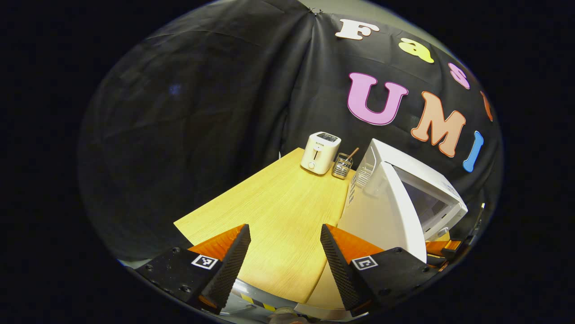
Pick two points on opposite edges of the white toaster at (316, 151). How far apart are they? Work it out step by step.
True span: about 13.1 cm
Edge pixels: (305, 147), (333, 158)
Apparent span = sqrt((333 - 305)^2 + (158 - 147)^2) = 30 px
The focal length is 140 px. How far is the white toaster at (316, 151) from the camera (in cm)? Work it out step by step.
Distance from the camera = focal length * true span / apparent span = 140 * 13.1 / 30 = 61.1 cm
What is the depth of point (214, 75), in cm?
33.1
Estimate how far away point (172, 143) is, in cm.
32.7
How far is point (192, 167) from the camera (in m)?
0.444
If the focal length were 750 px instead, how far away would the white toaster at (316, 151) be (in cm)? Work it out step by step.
Distance from the camera = focal length * true span / apparent span = 750 * 13.1 / 30 = 327.5 cm
